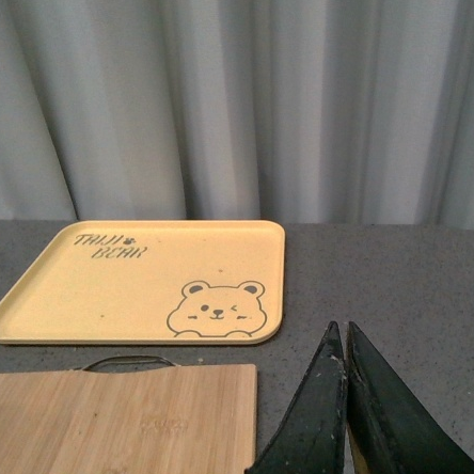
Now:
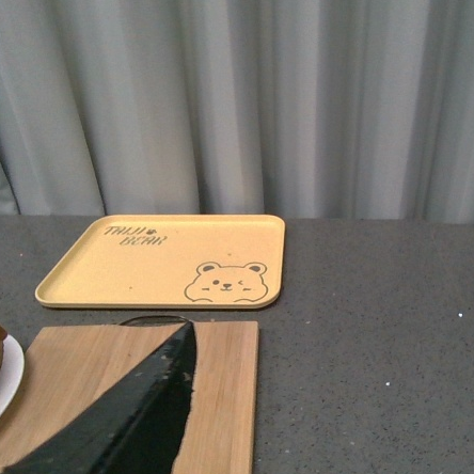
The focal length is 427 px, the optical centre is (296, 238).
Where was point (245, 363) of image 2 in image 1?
[240, 427]
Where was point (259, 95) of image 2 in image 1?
[254, 81]
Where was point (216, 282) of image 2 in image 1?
[204, 308]
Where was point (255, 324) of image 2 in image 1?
[253, 367]
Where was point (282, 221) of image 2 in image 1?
[281, 228]
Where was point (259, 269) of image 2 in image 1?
[256, 290]
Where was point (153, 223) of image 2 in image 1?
[131, 231]
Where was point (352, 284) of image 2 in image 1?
[366, 309]
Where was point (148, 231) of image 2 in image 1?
[126, 240]
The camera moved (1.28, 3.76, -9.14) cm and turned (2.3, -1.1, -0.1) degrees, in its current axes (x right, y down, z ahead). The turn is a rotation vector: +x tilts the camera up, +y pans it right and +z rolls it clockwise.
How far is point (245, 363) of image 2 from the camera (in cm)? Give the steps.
In image 1: (240, 427)
Lens distortion: small
Corrected for the turn = (240, 427) rotated by (-2.3, 1.1, 0.1) degrees = (247, 447)
Shift in y = 447 − 363 = 84 px
Pixels from centre = 447 − 238 = 209 px
Depth = (focal length × move down − pixels from centre × move ahead) / shift = (427 × 3.76 − 209 × (-9.14)) / 84 = (1605.52 − (-1910.26)) / 84 = 3515.78 / 84 = 41.9 cm
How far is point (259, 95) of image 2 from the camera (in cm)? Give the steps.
In image 1: (254, 81)
Lens distortion: small
Corrected for the turn = (254, 81) rotated by (-2.3, 1.1, 0.1) degrees = (263, 100)
Shift in y = 100 − 95 = 5 px, too small to triangulate
Depth ≈ 66.0 cm
